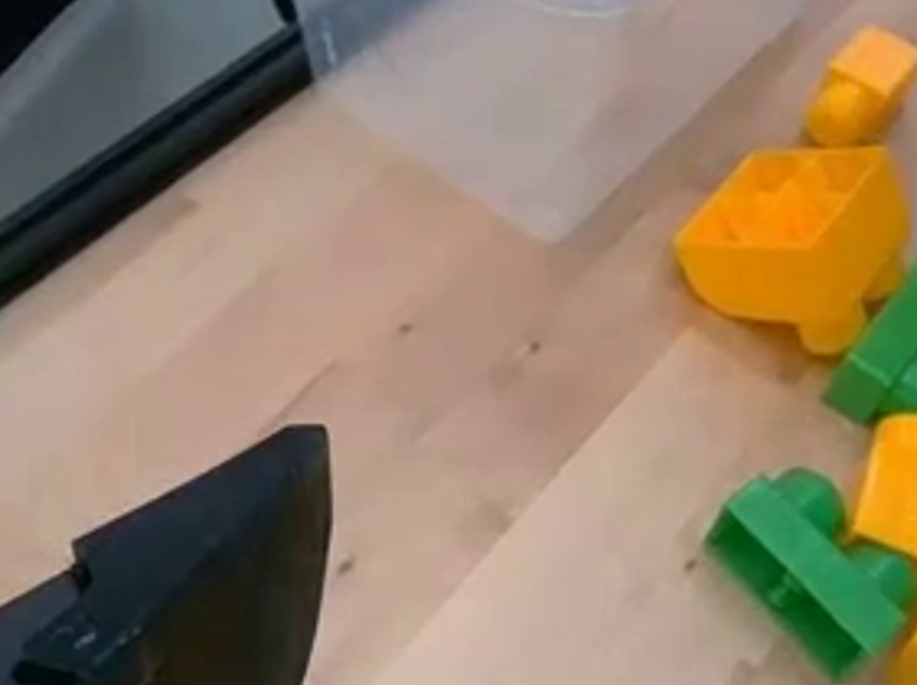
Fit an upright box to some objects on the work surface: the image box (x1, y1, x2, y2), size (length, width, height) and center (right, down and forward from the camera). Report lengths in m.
- yellow toy block: [672, 147, 907, 356], [0.077, 0.060, 0.061], [0.128, -0.037, 0.401] m

